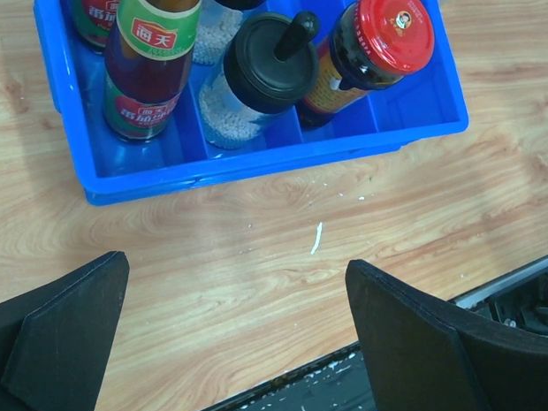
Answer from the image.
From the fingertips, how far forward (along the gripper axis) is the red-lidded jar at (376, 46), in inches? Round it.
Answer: 6 inches.
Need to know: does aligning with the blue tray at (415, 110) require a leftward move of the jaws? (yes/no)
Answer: No.
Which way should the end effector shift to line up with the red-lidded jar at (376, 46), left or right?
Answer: Right.
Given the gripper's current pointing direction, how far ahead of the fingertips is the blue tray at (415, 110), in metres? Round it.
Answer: 0.26 metres.
